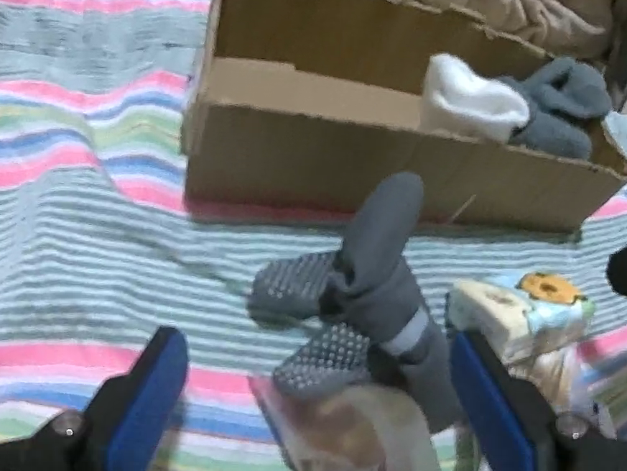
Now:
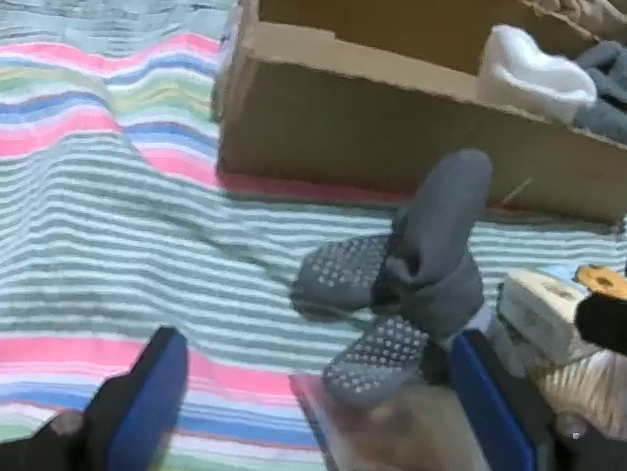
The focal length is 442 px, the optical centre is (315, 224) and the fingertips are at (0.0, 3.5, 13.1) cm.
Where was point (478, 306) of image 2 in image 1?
[413, 313]
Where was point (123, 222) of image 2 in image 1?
[102, 245]
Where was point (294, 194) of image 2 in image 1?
[252, 217]
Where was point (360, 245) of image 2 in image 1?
[309, 261]
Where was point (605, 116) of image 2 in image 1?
[554, 131]
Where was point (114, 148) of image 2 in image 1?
[93, 180]
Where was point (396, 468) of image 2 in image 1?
[341, 458]
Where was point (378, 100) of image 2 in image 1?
[319, 132]
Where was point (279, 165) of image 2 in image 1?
[239, 191]
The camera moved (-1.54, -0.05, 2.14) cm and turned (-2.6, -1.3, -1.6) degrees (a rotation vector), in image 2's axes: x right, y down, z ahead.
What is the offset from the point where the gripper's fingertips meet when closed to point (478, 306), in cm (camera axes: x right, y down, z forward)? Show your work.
Match in image 1: (413, 313)
Lens distortion: too large to triangulate
Depth by eye: about 14.2 cm
Right of the camera: about 5.6 cm
Down from the camera: about 2.8 cm
Offset = (right, down, depth) - fingertips = (5.6, 2.8, 14.2) - (0.0, 3.5, 13.1) = (5.6, -0.7, 1.1) cm
Would the fingertips close on that exact spot? no
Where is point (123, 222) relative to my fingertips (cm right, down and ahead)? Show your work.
Match in image 1: (102, 245)
Lens distortion: too large to triangulate
Depth by eye: about 14.4 cm
Right of the camera: about -6.7 cm
Down from the camera: about -0.1 cm
Offset = (right, down, depth) - fingertips = (-6.7, -0.1, 14.4) - (0.0, 3.5, 13.1) = (-6.7, -3.6, 1.3) cm
Would the fingertips close on that exact spot? no
